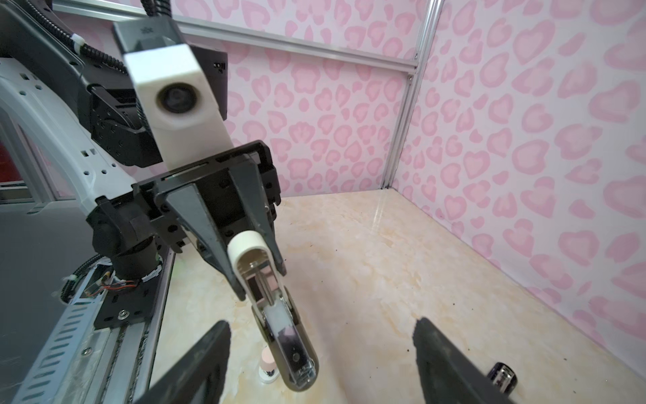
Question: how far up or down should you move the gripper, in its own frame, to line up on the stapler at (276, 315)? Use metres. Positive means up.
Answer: -0.047

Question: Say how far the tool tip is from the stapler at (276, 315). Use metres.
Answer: 0.072

